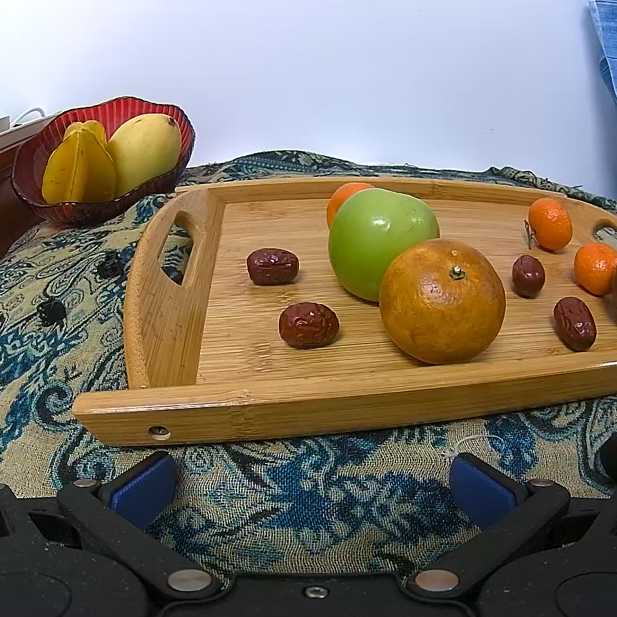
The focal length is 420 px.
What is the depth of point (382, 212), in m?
0.196
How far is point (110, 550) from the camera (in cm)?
6.4
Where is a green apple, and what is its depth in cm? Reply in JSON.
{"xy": [380, 238], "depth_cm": 19.4}
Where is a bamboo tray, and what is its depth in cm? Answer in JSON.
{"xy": [261, 404], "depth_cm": 14.6}
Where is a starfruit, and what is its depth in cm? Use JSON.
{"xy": [81, 164], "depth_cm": 32.5}
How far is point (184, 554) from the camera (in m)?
0.129
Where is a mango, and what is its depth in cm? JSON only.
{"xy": [146, 150], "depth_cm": 36.3}
